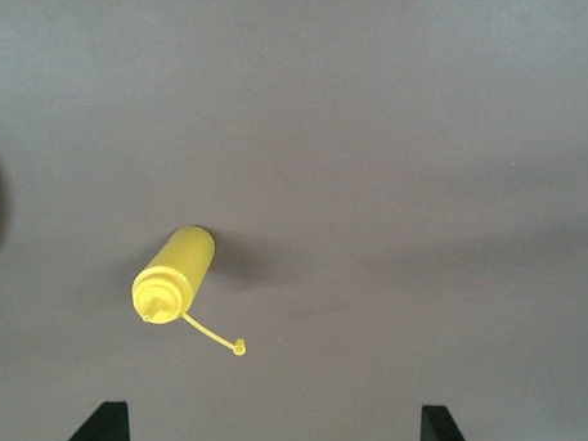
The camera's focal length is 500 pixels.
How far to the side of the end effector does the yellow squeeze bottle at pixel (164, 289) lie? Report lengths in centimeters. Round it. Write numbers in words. left by ten centimetres
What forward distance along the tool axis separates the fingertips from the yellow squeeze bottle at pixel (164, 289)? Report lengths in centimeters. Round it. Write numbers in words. twenty-two centimetres
